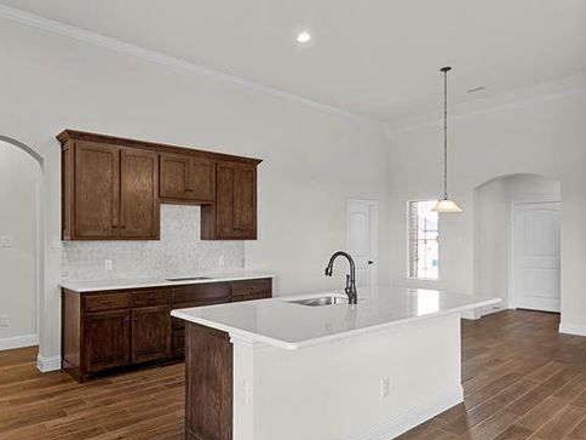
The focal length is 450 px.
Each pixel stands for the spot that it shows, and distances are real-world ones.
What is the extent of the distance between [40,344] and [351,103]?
570 cm

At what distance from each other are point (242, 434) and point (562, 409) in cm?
284

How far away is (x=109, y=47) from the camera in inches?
182

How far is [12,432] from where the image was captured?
280cm

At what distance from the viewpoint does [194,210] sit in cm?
544

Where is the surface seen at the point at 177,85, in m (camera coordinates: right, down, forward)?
(-1.44, -1.63, 5.29)

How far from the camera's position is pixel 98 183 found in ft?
13.8

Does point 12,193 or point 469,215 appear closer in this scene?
point 12,193

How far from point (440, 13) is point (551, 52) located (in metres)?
1.99

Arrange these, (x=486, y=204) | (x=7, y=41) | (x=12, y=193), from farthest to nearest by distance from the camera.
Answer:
(x=486, y=204)
(x=12, y=193)
(x=7, y=41)

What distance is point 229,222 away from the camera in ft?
18.2

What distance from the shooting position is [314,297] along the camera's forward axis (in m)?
3.54

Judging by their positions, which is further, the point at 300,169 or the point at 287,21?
the point at 300,169

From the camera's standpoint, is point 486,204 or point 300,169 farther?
point 486,204

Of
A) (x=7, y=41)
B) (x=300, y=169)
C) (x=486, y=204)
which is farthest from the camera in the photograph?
(x=486, y=204)

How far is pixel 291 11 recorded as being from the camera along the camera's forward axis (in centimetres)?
435

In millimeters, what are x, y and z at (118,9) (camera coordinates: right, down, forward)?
(-1654, -1972, 3990)

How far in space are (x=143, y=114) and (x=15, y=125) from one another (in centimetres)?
141

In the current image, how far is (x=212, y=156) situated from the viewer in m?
5.31

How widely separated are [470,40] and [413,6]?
3.89ft

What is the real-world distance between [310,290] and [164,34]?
422 centimetres

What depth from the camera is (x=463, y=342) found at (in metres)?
6.06

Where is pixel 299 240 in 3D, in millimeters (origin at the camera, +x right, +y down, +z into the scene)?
(32, 309, 6879)
